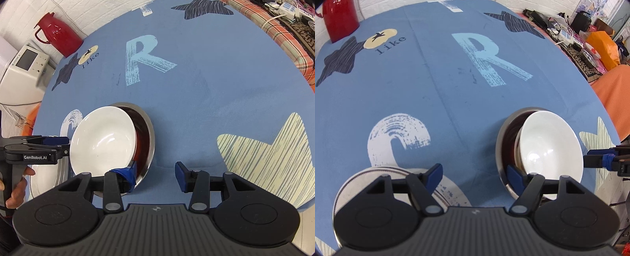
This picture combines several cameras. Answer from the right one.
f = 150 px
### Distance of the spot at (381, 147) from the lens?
About 18.2 cm.

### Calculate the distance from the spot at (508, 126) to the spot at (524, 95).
About 13.4 cm.

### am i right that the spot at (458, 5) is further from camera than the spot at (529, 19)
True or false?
False.

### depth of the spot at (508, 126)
About 16.6 cm.

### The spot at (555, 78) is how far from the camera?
About 31.8 cm.

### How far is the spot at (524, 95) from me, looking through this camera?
About 27.0 cm.

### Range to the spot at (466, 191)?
About 18.4 cm.

